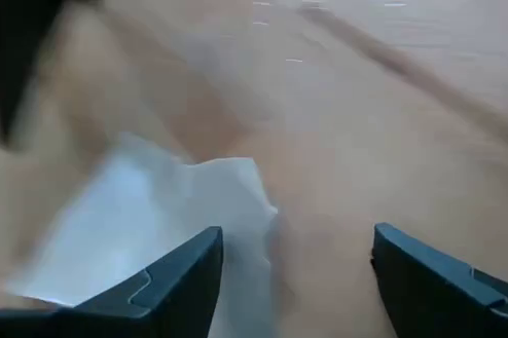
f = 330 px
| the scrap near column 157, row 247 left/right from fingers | Left 5 cm. |
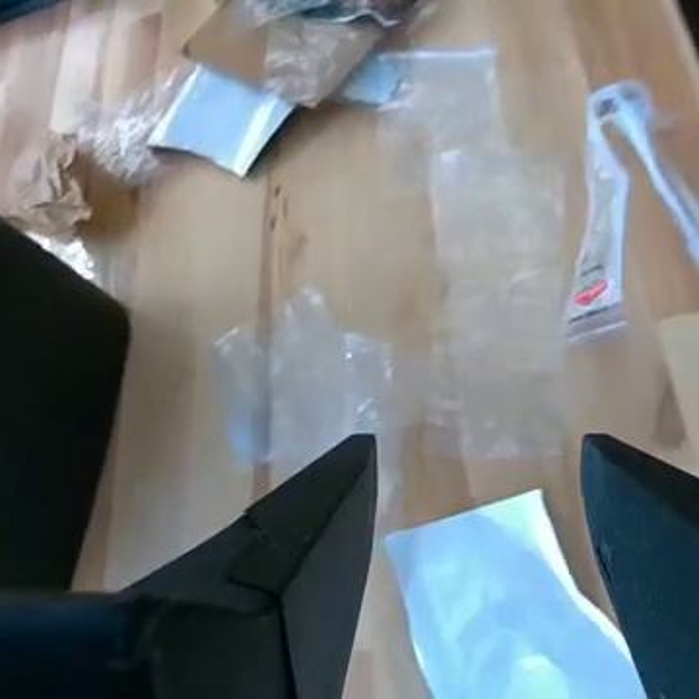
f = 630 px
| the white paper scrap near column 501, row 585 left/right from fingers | Right 2 cm. |
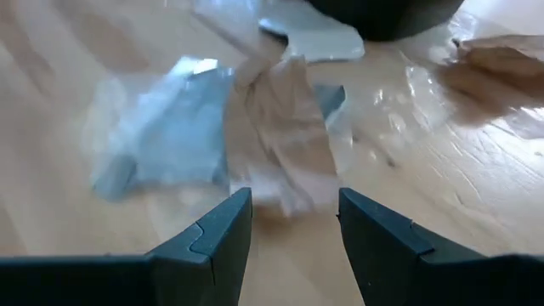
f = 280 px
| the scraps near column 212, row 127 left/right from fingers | Left 5 cm. |
